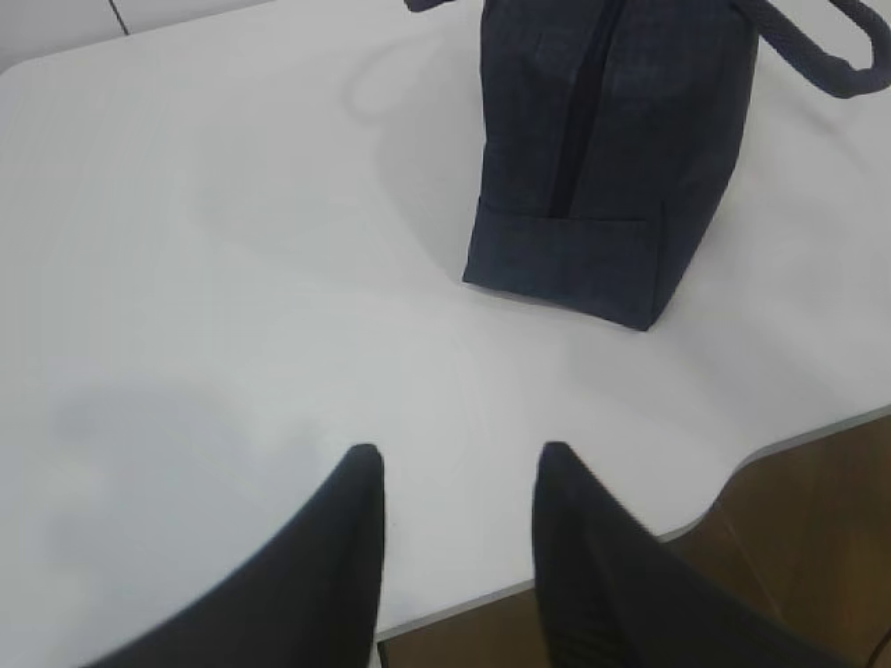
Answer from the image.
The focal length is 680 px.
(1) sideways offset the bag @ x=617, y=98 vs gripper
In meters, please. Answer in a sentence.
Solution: My estimate is 0.077 metres right.
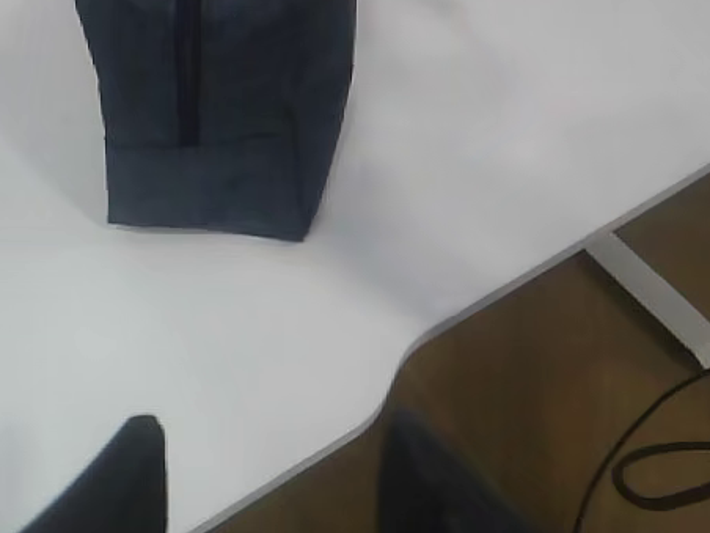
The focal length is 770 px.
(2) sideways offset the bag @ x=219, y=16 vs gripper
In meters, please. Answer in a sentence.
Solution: My estimate is 0.023 metres left.
